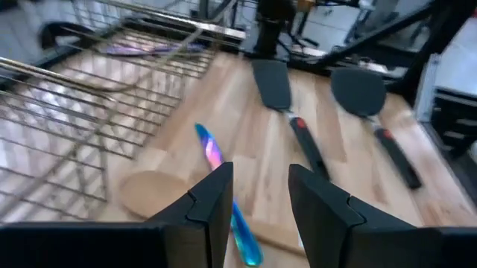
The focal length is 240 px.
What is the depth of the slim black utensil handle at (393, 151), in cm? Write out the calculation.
True span ~ 12.5 cm
Endpoints: (378, 128), (417, 188)
Apparent span = sqrt((417 - 378)**2 + (188 - 128)**2) = 72 px
Distance = focal length * true span / apparent span = 240 * 12.5 / 72 = 41.7 cm
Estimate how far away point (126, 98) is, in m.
0.421
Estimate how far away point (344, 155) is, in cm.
40.6
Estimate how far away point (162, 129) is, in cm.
37.9
